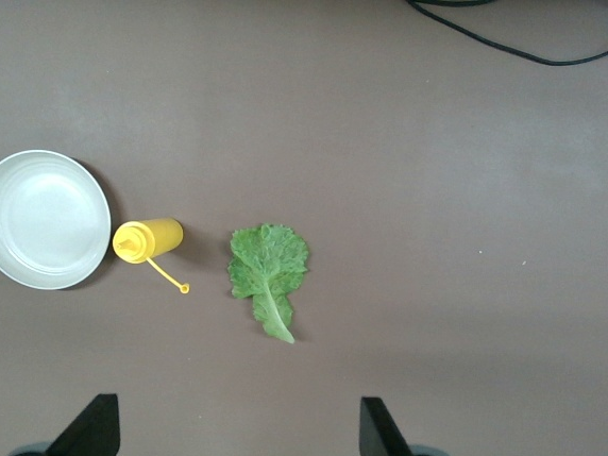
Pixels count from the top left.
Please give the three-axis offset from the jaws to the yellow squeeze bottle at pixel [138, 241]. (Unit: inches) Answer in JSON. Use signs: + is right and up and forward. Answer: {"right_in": -5, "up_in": 2, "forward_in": 12}
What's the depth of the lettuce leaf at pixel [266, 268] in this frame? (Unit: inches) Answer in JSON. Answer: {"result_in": 23}
